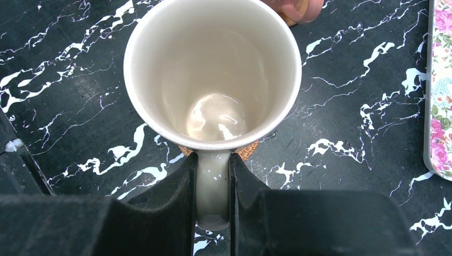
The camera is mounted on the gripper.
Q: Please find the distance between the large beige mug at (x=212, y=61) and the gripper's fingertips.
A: 6.7 centimeters.
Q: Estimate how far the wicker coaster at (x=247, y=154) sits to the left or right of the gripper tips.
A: Right 3.1 centimeters.
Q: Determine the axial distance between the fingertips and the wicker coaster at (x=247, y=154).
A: 6.0 centimeters.
